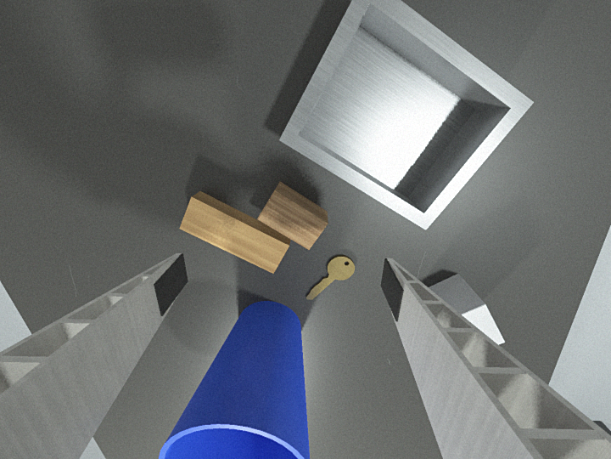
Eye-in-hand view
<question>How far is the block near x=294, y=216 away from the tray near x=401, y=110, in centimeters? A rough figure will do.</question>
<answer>10 centimeters</answer>
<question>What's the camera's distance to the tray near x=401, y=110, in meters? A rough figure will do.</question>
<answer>0.17 meters</answer>
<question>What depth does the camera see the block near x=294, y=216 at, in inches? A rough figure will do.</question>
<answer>7 inches</answer>
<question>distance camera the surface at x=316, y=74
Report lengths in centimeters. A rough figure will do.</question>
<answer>14 centimeters</answer>
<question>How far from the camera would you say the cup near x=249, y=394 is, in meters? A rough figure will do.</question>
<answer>0.15 meters</answer>
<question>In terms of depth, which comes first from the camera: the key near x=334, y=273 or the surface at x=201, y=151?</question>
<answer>the surface at x=201, y=151</answer>
